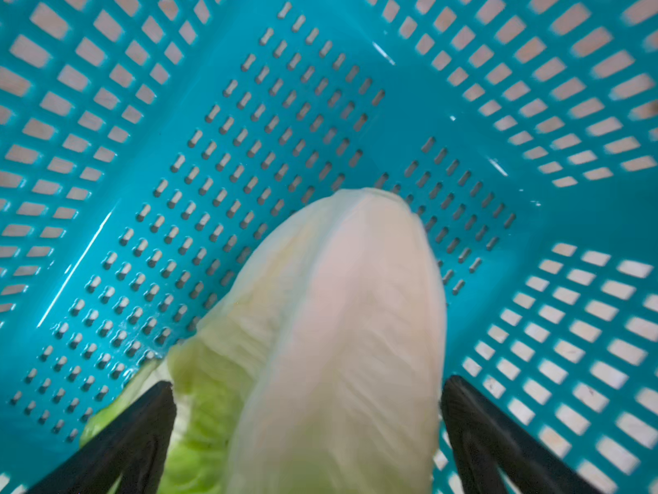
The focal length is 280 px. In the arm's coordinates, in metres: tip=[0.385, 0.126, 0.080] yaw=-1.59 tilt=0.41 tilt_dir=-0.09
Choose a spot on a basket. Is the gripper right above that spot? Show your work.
Basket: pixel (134, 131)
Going straight down, the gripper lands at: (300, 322)
Offset right in the picture ~ -0.079 m
Offset up in the picture ~ 0.094 m
Picture right, in the arm's axes = (cos(yaw), sin(yaw)) = (cos(-1.59), sin(-1.59)) = (-0.019, -1.000)
Picture up, in the arm's axes = (-sin(yaw), cos(yaw)) = (1.000, -0.019)
Move = offset right * picture right + offset up * picture up = -0.079 * (-0.019, -1.000) + 0.094 * (1.000, -0.019) = (0.096, 0.077) m
Goal = tip + move = (0.385, 0.126) + (0.096, 0.077) = (0.481, 0.203) m
Distance to move = sqrt(0.096**2 + 0.077**2) = 0.123 m
Lined up (within 0.02 m)? 0.123 >= 0.02, so no
